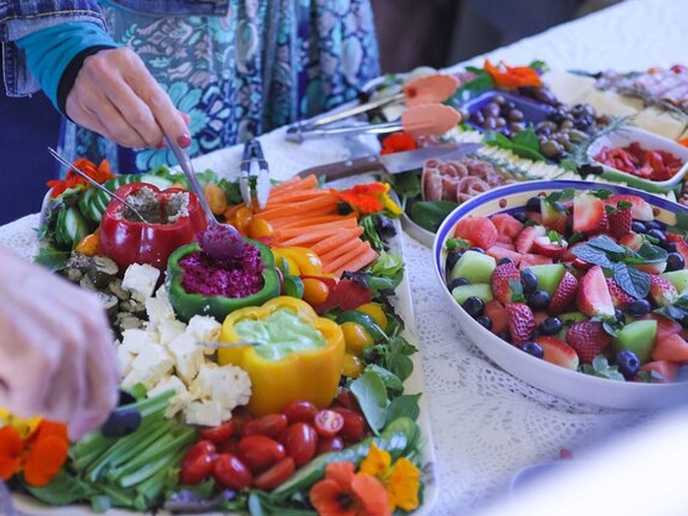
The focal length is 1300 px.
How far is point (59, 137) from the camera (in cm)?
140.1
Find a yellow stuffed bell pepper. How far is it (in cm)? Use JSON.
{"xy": [285, 354], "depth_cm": 100.3}
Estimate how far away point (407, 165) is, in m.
1.317
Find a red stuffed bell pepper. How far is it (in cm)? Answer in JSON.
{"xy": [157, 227], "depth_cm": 111.8}
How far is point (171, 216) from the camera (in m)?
1.153
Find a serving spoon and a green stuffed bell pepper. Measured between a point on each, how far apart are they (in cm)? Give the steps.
Serving spoon: pixel (215, 229), depth ≈ 108.4 cm
Green stuffed bell pepper: pixel (220, 281), depth ≈ 107.4 cm
Gap in the image plane ≈ 4.3 cm
Depth gap = 108.4 − 107.4 = 1.0 cm
Straight-line distance = √(gap in the image plane² + depth gap²) = √(4.3² + 1.0²) = 4.4 cm
